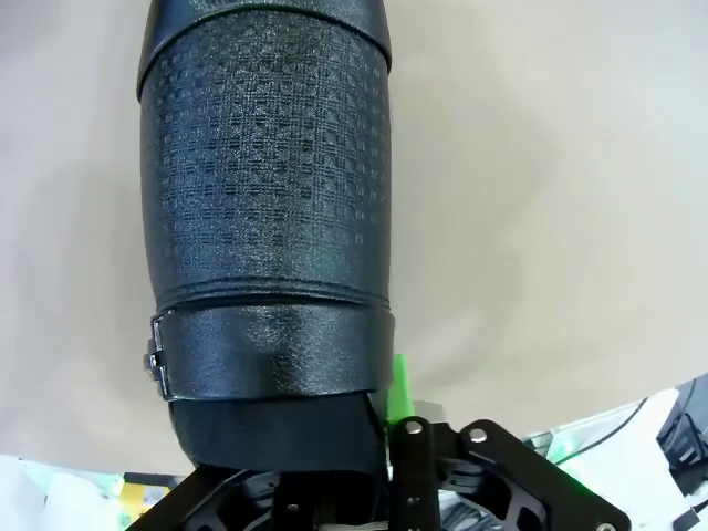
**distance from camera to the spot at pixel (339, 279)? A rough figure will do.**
0.09 metres

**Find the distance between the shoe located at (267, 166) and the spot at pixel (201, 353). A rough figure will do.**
0.04 metres

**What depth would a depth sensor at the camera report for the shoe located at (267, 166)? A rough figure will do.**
0.08 metres

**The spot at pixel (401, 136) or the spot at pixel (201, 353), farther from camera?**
the spot at pixel (401, 136)

